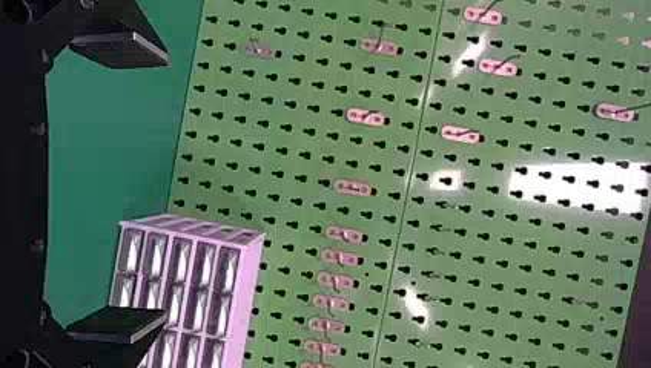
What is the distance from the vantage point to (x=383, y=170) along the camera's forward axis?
2.278ft

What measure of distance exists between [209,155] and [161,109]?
13.1cm

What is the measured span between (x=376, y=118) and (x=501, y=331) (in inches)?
20.50

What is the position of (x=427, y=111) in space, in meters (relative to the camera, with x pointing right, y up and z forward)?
(0.215, 0.157, 0.690)

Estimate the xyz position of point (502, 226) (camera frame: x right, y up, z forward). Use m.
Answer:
(0.372, -0.084, 0.689)

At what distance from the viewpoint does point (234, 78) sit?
0.703 metres

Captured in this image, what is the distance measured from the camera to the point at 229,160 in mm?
706

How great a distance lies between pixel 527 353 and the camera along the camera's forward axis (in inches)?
27.24

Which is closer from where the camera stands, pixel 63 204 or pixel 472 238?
pixel 63 204

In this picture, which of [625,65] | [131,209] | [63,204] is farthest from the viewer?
[625,65]

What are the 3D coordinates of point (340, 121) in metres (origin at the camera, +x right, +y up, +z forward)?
(0.033, 0.135, 0.697)

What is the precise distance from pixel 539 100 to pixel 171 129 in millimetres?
769

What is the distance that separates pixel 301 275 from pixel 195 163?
12.99 inches

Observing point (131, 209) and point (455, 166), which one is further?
point (455, 166)

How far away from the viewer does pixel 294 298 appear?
70.7cm

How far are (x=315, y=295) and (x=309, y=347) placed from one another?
0.374ft

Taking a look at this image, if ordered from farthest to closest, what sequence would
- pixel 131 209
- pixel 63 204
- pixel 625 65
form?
pixel 625 65
pixel 131 209
pixel 63 204

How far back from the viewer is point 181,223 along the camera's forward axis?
642 mm

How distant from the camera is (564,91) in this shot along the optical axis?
678mm

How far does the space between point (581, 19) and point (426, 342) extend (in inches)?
29.32

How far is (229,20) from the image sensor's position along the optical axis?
2.299ft

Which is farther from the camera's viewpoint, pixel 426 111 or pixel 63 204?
pixel 426 111

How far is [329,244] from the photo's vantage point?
2.305 feet
